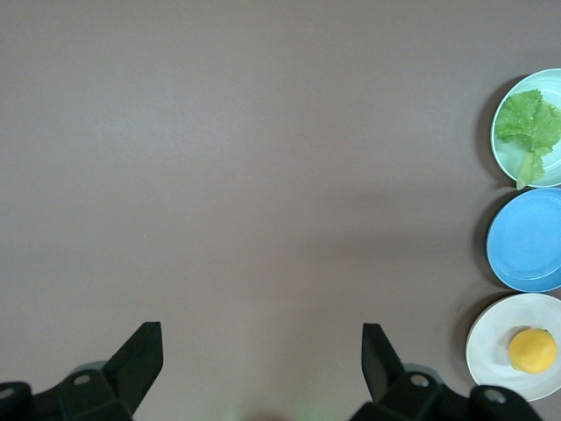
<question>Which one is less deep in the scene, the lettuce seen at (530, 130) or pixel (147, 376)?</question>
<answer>Pixel (147, 376)</answer>
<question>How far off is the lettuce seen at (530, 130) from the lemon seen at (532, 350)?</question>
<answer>Roughly 39.8cm</answer>
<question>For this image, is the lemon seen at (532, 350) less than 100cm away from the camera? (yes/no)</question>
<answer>Yes</answer>
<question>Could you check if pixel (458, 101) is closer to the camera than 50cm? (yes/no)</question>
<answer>No</answer>
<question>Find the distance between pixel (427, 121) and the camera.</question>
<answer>Roughly 59.7cm</answer>
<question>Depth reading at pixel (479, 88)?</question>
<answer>Roughly 58.9cm</answer>
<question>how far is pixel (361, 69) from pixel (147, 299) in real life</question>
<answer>Roughly 57.5cm</answer>
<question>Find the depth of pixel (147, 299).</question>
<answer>Roughly 65.0cm</answer>
